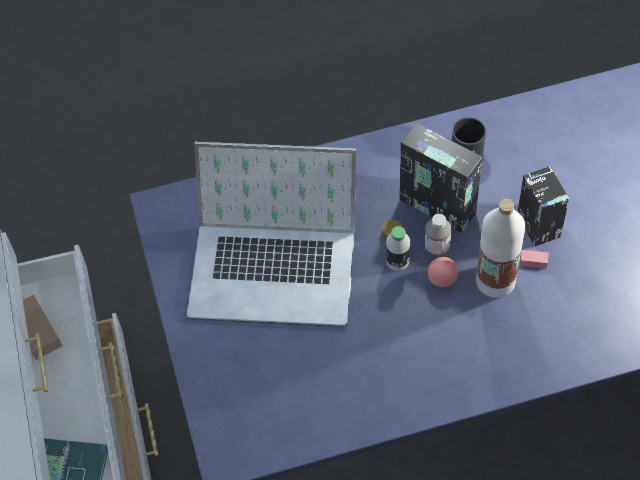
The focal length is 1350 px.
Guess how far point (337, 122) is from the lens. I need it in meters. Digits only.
4.25
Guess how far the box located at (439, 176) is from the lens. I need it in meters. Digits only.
2.96
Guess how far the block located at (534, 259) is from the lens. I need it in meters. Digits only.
3.02
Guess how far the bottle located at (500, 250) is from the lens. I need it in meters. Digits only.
2.83
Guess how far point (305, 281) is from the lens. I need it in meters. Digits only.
3.03
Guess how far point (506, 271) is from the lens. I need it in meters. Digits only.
2.91
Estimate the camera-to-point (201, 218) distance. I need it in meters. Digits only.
3.10
